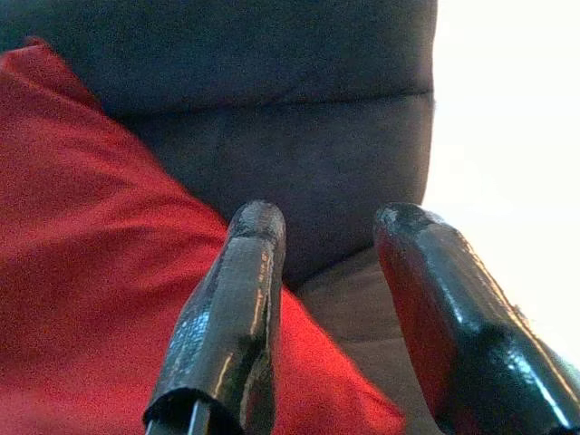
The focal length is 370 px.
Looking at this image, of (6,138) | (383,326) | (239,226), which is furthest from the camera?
(6,138)

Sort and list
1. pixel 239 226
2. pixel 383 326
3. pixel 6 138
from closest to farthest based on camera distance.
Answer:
pixel 239 226, pixel 383 326, pixel 6 138

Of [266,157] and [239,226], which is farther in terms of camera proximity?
[266,157]

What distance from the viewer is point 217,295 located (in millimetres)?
61

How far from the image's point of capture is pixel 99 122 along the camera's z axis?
17.31 inches

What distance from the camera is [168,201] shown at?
403 millimetres

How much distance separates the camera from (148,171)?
0.425m

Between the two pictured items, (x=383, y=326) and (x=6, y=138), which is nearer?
(x=383, y=326)

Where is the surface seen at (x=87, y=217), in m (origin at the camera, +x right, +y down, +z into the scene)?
(-0.216, 0.005, 0.388)

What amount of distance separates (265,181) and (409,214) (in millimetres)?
383

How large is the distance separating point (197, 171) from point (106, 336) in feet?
0.723

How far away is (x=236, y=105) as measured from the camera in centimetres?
46.7

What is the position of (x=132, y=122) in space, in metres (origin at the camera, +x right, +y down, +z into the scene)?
(-0.211, -0.122, 0.488)

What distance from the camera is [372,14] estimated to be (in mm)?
407

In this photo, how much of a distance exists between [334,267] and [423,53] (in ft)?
0.940

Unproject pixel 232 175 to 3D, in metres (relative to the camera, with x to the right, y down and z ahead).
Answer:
(-0.074, -0.049, 0.470)

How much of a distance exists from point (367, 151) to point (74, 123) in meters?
0.353

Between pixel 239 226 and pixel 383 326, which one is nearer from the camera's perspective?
pixel 239 226

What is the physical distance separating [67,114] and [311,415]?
1.381 ft

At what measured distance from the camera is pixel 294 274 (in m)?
0.481

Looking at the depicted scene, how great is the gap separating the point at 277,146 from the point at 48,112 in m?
0.274

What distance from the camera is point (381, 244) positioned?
0.306 ft

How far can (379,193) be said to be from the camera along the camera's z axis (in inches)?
18.16
